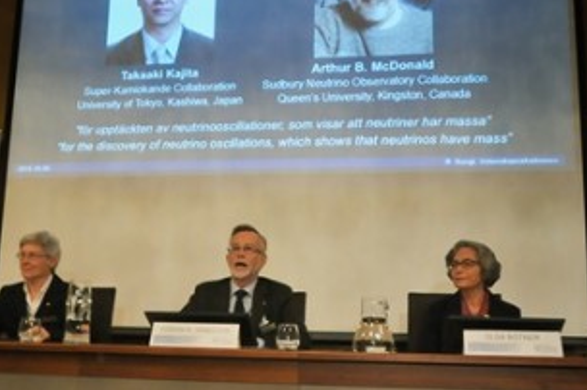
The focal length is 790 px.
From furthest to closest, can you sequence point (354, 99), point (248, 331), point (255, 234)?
point (354, 99), point (255, 234), point (248, 331)

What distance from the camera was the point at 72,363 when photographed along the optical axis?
2.53m

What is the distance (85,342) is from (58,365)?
158mm

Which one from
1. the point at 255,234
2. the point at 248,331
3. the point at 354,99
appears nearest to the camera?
the point at 248,331

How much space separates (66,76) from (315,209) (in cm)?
178

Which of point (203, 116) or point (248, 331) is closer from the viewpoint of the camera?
point (248, 331)

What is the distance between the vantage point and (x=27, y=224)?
4.72m

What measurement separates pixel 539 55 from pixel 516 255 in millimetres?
1124

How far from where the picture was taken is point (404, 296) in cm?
430

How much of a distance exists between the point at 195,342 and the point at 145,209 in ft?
7.11

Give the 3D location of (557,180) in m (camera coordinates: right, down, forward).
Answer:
(1.40, -0.07, 4.30)

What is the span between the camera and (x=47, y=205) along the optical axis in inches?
186

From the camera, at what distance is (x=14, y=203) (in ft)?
15.6

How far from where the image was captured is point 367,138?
4.48 metres

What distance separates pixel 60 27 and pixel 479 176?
8.90 feet

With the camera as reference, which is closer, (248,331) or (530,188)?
(248,331)

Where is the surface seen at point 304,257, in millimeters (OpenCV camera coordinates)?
(57, 354, 4428)

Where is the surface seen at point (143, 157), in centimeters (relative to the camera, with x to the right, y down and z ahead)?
(-89, -22, 466)

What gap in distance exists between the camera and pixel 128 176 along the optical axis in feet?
15.3

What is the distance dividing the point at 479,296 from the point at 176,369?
5.33 feet

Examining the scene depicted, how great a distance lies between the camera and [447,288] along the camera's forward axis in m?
4.29

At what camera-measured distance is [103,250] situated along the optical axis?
4.62 metres

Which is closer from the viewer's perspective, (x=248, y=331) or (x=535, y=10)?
(x=248, y=331)
